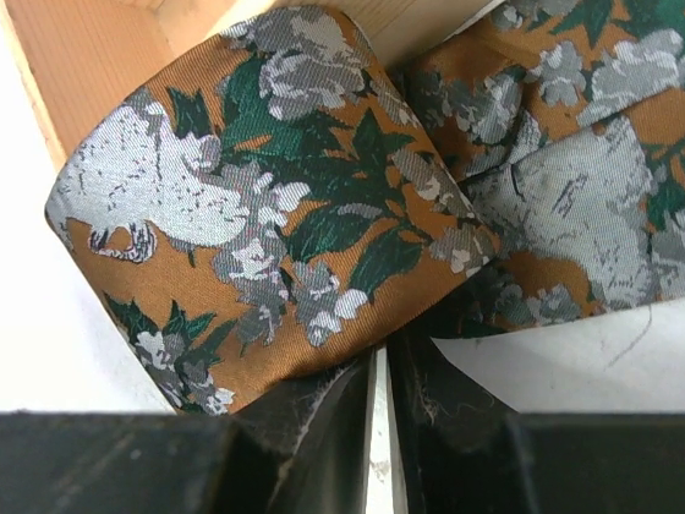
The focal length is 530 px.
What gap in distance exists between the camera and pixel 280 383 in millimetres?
97

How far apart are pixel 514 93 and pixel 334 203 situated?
0.181 feet

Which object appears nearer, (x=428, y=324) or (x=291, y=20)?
(x=291, y=20)

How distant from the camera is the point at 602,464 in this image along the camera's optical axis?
30 millimetres

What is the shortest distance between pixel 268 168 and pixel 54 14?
0.387 ft

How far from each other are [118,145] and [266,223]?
31 mm

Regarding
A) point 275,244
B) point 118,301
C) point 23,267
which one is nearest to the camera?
point 275,244

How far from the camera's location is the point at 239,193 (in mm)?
90

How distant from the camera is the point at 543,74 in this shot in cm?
11.2

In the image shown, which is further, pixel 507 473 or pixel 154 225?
pixel 154 225

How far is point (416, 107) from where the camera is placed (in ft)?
0.417

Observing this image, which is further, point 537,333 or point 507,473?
point 537,333

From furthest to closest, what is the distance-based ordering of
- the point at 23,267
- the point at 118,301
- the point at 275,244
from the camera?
the point at 23,267
the point at 118,301
the point at 275,244

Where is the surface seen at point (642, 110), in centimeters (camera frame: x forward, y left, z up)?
(10.1, -6.0, 2.9)

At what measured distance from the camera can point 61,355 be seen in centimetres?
27.4

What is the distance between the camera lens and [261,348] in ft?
0.313

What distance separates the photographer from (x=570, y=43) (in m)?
0.109

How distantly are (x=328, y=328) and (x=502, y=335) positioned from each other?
0.200 ft

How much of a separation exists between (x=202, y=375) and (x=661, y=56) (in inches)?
4.28

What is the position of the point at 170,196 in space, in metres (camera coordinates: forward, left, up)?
(0.096, 0.030, 0.011)

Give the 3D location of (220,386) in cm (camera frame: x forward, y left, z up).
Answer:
(10.4, 2.3, -2.5)

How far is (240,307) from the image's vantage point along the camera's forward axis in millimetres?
95

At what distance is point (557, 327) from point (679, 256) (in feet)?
0.108
